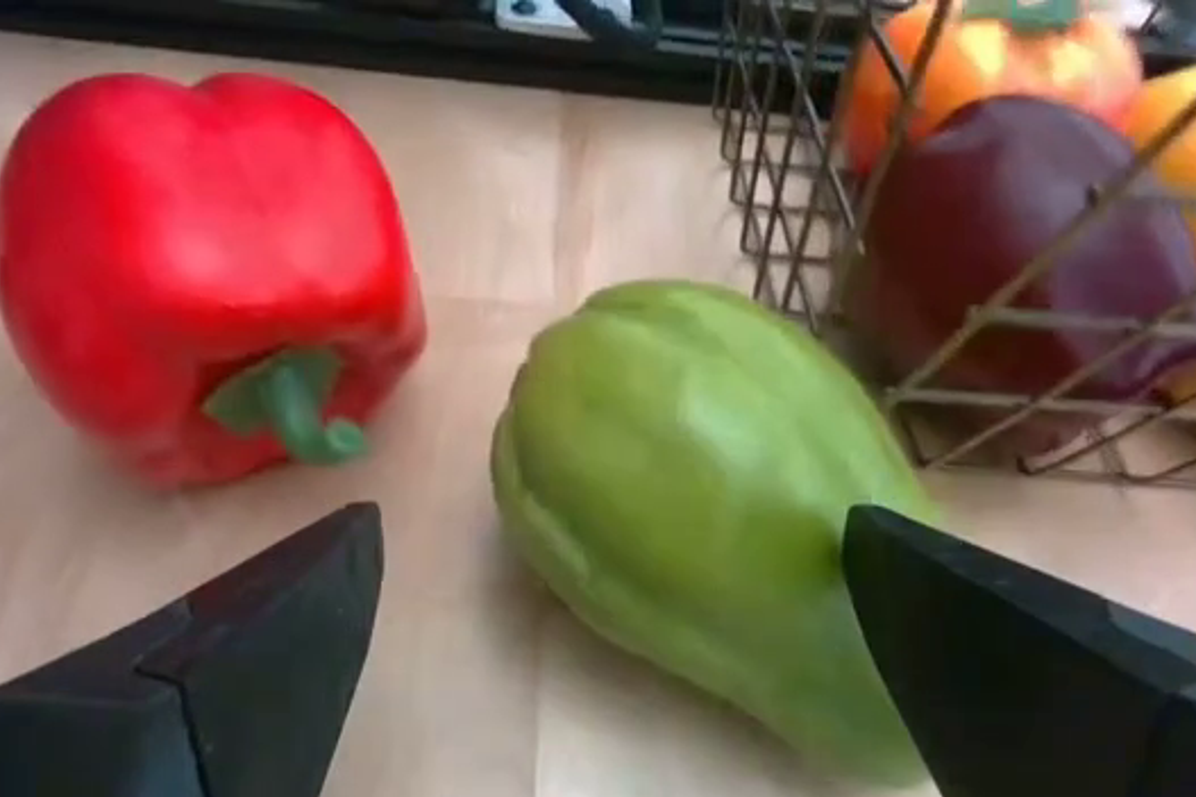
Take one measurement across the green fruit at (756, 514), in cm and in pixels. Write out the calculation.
Physical size ≈ 6.2 cm
Endpoints: (662, 669), (846, 369)
Apparent size = √((846 - 662)² + (669 - 369)²) = 352 px
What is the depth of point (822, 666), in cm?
11.5
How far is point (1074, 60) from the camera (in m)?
0.203
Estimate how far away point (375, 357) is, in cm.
14.2
